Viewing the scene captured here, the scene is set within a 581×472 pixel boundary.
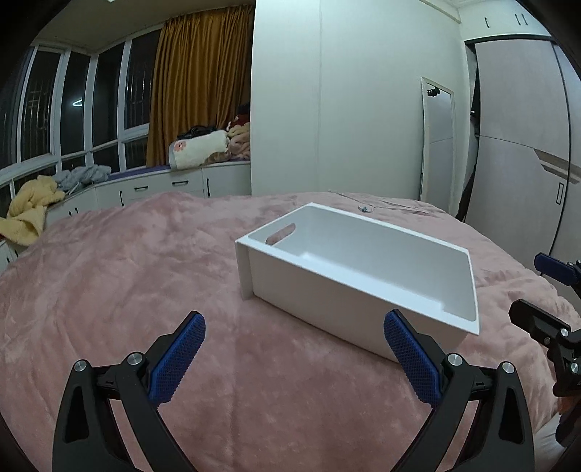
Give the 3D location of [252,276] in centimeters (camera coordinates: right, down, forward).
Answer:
(-5.5, 3.6, 30.4)

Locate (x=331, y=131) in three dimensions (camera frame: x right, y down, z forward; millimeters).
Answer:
(228, -702, 1169)

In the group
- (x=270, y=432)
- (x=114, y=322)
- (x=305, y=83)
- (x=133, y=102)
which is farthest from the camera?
(x=133, y=102)

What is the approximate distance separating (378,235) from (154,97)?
230.0 cm

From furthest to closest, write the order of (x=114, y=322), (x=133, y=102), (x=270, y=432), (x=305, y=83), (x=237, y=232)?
(x=133, y=102) > (x=305, y=83) > (x=237, y=232) > (x=114, y=322) > (x=270, y=432)

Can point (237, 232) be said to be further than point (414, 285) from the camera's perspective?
Yes

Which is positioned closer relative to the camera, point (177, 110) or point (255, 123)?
point (255, 123)

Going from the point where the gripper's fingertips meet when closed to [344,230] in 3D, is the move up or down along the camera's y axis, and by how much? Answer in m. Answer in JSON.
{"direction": "up", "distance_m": 0.069}

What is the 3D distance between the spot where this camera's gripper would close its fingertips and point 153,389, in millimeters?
91

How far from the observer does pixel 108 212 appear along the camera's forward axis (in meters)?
0.582

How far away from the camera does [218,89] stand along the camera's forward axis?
150.5cm

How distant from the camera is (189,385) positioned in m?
0.175

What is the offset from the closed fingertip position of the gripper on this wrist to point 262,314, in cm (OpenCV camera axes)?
(-4.0, 5.0, 15.8)

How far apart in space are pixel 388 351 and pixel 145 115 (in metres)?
2.642

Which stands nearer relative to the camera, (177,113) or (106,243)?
(106,243)

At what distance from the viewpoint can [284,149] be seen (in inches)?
46.00

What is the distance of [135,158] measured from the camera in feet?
5.899

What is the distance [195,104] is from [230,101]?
360 mm

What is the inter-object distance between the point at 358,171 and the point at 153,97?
1.969m

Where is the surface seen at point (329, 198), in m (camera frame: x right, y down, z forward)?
(0.122, -0.176, 0.726)

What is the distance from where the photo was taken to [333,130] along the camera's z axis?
116.8 centimetres

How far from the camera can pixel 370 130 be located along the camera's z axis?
1.206m

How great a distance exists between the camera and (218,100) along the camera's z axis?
1545mm

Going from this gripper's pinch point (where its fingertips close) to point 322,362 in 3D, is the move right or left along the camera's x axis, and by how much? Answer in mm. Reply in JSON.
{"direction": "right", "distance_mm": 33}

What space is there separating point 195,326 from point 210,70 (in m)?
2.288

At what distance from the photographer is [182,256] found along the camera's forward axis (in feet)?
1.212

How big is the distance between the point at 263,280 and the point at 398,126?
1478 mm
